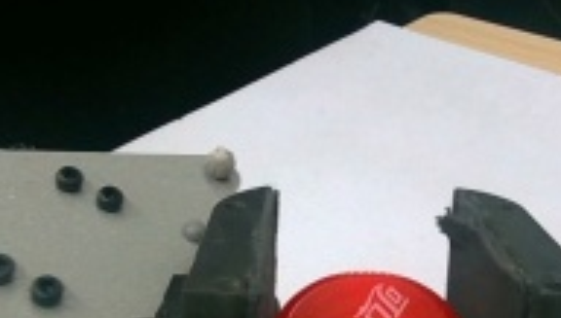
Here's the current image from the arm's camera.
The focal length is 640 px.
* **more distant of point column 191, row 255 / point column 547, row 188:** point column 547, row 188
* **farther-by point column 527, row 185 vs point column 109, row 313:** 30.8 cm
* **point column 124, row 229 depth estimate:** 10.5 cm
